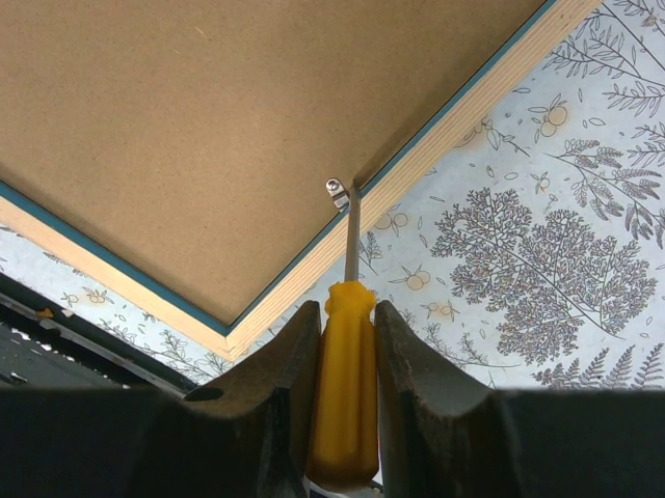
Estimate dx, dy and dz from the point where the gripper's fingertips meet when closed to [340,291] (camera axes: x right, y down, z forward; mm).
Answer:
(-2, -7, -12)

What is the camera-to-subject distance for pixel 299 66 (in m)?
0.209

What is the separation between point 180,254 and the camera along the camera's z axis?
0.256 m

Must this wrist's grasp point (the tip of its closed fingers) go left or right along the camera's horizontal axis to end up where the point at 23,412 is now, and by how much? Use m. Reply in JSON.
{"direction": "left", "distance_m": 0.028}

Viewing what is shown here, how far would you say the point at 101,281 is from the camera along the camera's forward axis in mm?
255

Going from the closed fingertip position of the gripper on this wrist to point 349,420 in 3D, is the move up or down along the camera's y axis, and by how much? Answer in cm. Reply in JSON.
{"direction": "down", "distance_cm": 1.9}

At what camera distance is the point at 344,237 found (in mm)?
239

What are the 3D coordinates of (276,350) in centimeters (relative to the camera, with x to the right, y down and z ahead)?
(-1.2, 2.2, 10.0)

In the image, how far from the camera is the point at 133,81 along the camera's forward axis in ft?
0.696

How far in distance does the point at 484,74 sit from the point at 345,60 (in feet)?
0.209

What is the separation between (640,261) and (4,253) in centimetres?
38.1

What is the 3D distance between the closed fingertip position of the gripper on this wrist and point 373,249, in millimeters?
119

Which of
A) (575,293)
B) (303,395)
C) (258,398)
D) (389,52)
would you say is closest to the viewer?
(258,398)

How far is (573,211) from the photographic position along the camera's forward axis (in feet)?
0.827

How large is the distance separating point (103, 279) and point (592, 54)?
28.1 cm

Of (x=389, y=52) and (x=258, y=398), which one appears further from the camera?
(x=389, y=52)

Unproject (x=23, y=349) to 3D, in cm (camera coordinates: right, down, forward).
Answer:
(-20.4, 6.6, 30.0)

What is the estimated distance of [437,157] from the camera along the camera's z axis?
0.218 m

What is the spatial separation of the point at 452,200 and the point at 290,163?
0.302 feet

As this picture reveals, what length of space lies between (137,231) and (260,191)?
0.239ft

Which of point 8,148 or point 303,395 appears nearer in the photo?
point 303,395

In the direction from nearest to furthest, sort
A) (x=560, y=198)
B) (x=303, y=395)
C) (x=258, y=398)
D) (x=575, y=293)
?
(x=258, y=398)
(x=303, y=395)
(x=560, y=198)
(x=575, y=293)

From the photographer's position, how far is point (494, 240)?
10.28 inches

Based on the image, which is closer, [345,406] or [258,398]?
[258,398]

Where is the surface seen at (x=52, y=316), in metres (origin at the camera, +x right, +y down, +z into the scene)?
(-0.184, 0.045, 0.299)

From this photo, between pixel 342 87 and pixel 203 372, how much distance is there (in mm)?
211

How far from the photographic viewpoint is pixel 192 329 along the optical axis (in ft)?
0.885
